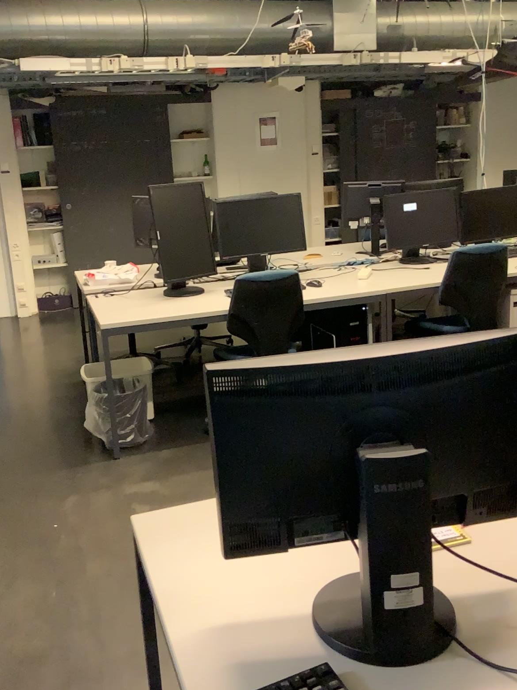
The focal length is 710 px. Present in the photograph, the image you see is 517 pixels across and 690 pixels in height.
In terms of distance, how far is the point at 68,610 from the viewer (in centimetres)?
251

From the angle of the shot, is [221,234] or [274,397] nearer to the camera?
[274,397]

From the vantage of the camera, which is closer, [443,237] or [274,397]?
[274,397]

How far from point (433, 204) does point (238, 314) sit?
186 cm

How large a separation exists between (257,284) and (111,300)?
922mm

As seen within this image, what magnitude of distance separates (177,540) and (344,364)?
61cm

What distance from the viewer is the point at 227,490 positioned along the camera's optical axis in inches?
47.5

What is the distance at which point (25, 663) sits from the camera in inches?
89.1

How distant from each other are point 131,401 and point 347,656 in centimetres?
265

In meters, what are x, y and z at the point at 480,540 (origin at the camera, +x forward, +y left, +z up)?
(1.46, -0.45, -0.40)

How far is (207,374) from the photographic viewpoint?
1.17 metres

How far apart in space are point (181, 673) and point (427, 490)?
509mm

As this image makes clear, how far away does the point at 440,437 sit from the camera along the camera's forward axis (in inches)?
48.0

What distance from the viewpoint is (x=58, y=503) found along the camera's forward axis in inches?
127

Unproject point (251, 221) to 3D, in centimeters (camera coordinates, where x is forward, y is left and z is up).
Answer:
(433, 5, 77)

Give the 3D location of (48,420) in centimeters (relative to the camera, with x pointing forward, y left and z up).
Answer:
(422, 125, -45)

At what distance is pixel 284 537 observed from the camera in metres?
1.26

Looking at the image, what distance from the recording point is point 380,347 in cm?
120

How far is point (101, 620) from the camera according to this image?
2.44 meters

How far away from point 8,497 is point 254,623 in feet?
7.79
